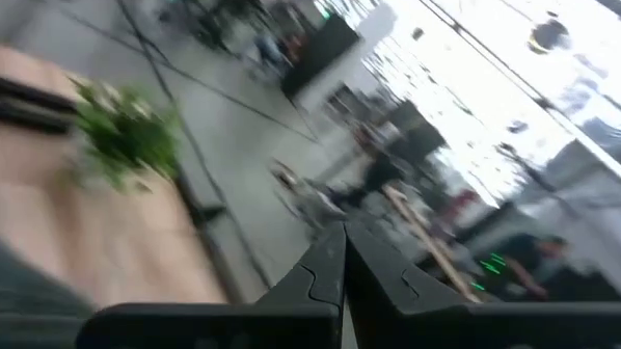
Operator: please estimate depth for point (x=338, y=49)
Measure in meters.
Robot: Approximately 4.338 m.
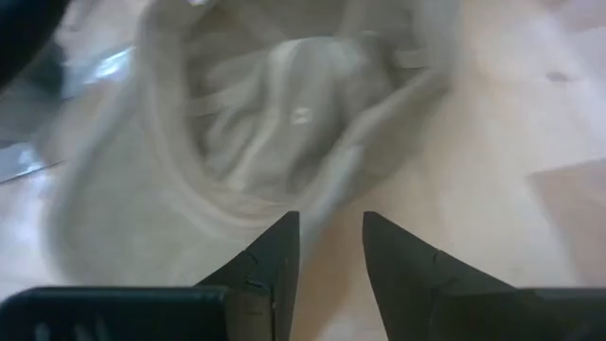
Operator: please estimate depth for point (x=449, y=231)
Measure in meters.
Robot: Approximately 0.140 m.
